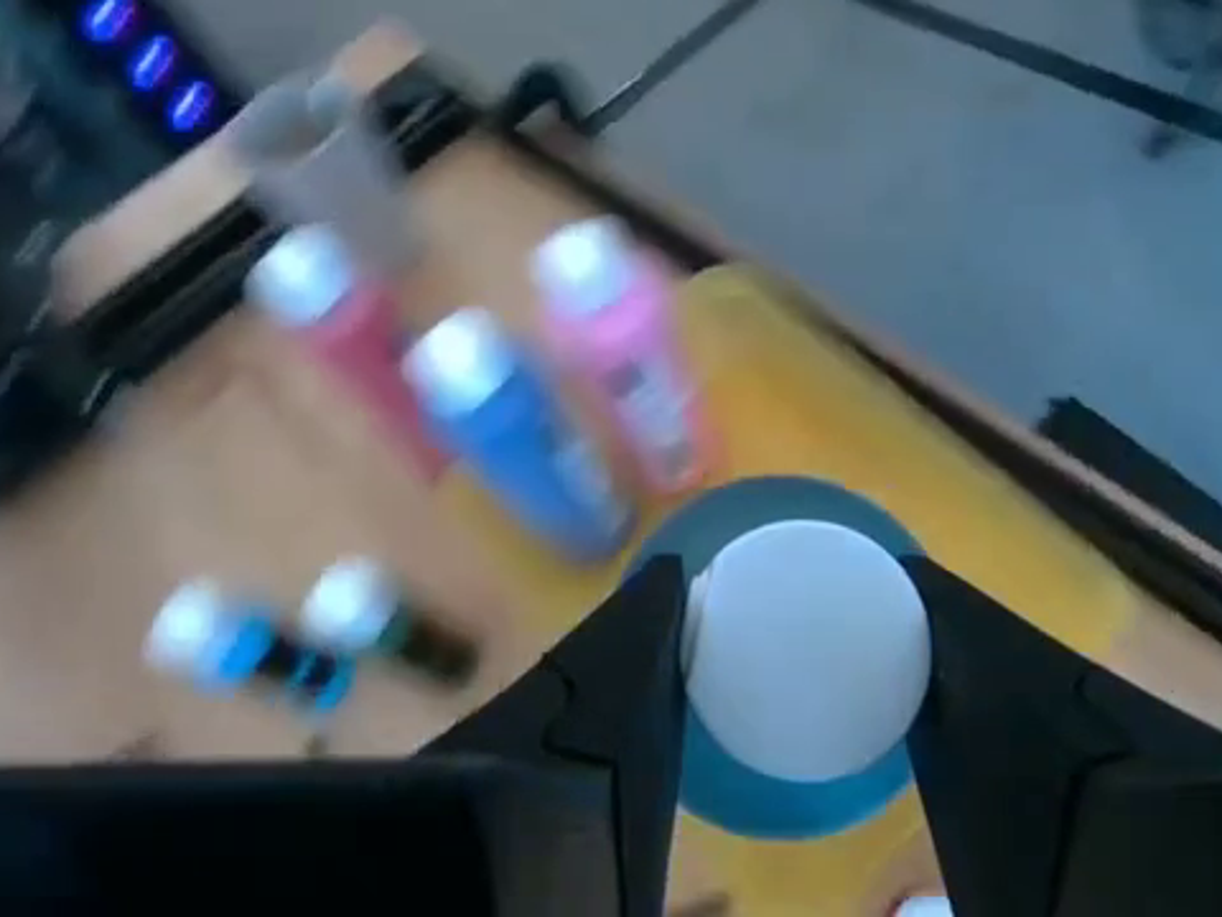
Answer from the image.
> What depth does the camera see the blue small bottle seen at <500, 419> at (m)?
roughly 0.310 m
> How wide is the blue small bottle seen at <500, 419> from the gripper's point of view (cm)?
roughly 4.2 cm
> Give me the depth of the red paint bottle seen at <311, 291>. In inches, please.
roughly 13.5 in
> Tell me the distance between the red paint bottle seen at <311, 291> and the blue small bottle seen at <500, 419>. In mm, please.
roughly 109 mm
